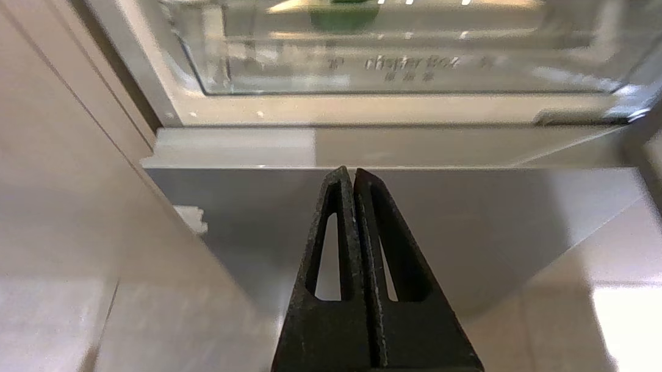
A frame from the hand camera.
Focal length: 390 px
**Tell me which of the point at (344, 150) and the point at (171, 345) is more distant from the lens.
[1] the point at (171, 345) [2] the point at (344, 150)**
[1]

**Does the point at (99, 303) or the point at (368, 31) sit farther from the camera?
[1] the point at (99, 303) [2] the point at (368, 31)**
[1]

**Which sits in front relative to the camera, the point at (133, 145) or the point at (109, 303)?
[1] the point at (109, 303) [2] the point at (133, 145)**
[2]

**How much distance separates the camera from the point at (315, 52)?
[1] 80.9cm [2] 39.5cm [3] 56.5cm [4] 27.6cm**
[2]

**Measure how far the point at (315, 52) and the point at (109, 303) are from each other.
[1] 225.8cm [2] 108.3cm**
[2]

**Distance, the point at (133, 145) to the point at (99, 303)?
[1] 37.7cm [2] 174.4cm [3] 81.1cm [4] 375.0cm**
[3]

